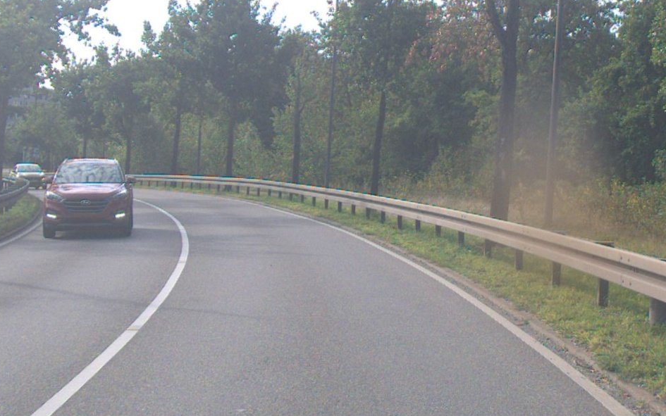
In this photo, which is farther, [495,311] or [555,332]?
[495,311]

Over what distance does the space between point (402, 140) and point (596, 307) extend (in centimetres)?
4989

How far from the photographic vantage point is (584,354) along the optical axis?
9.11 metres

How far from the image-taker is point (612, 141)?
44653 millimetres

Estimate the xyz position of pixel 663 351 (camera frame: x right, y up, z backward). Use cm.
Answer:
(250, -104, -850)

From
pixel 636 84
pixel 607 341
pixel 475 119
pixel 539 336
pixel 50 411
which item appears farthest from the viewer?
pixel 475 119

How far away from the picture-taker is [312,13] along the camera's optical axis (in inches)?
1290

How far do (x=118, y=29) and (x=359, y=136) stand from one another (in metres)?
23.9

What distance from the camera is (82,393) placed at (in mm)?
8078

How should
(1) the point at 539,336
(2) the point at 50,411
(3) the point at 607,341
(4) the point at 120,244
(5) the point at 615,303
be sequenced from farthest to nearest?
(4) the point at 120,244, (5) the point at 615,303, (1) the point at 539,336, (3) the point at 607,341, (2) the point at 50,411

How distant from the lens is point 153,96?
65299 mm

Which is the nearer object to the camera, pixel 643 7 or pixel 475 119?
pixel 643 7

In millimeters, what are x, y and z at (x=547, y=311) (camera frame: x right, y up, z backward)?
(2182, -1005, -11482)

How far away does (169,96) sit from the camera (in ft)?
216

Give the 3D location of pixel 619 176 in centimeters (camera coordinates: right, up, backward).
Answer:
(1112, 115, -4358)

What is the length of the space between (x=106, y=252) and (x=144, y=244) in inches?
86.1

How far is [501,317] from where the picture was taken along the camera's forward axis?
38.3ft

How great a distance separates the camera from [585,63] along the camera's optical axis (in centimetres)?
5346

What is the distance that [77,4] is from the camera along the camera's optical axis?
40520 mm

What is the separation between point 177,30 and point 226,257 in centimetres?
3598

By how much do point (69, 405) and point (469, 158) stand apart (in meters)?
49.2

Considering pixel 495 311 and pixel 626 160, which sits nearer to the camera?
pixel 495 311

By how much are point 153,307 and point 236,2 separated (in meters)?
42.8
